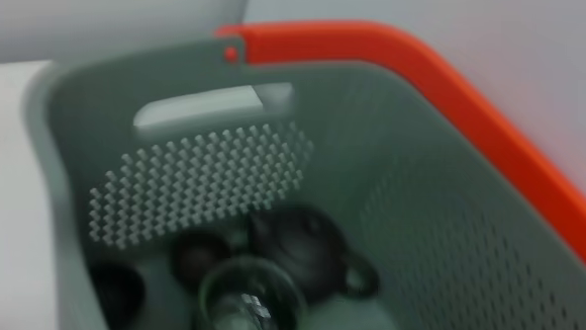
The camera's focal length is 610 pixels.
**Question:** Estimate the distance from the camera to the dark teapot. A rough figure will do. Answer in a sentence.
**Answer:** The dark teapot lies at roughly 458 mm from the camera.

